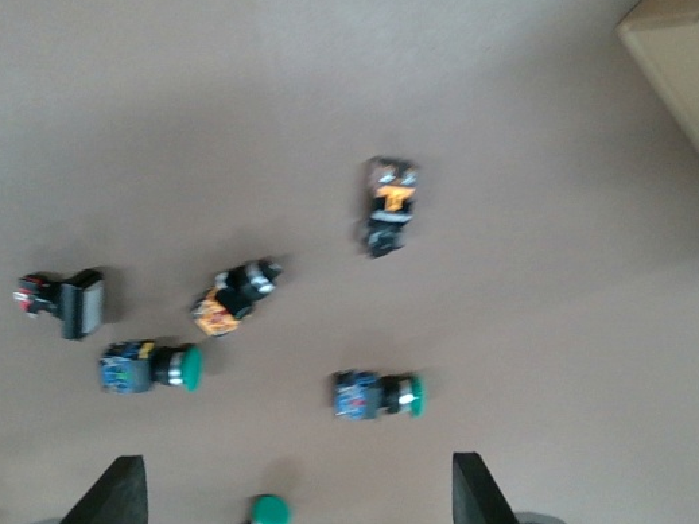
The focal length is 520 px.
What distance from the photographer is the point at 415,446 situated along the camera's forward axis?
515 mm

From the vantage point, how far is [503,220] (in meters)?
0.441

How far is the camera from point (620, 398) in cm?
52.0

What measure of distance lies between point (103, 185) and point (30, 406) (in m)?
0.220

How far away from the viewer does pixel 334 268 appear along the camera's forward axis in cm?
44.0

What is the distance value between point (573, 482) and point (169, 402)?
426 mm

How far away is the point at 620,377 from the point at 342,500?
0.302m

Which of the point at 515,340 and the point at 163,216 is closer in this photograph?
the point at 163,216

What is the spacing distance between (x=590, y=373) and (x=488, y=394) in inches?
4.00

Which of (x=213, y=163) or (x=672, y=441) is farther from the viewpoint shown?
(x=672, y=441)

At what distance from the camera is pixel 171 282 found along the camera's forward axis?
0.428 meters

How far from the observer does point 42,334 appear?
432 millimetres

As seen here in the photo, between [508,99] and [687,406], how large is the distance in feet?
1.226

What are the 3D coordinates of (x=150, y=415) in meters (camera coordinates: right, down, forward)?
(-0.184, 0.142, 0.471)

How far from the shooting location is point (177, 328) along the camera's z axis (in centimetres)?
44.3

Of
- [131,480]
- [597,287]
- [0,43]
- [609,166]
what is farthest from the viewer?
[597,287]

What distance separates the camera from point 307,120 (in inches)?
15.58

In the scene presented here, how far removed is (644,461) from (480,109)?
1.372ft

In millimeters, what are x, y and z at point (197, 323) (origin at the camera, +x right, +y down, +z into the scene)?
(-131, 53, 444)

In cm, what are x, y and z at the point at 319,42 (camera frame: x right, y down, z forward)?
(-2.2, -15.8, 37.8)

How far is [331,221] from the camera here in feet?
1.395

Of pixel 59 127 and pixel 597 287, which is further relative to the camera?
pixel 597 287

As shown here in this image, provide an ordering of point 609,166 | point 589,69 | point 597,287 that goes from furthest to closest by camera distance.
point 597,287, point 609,166, point 589,69
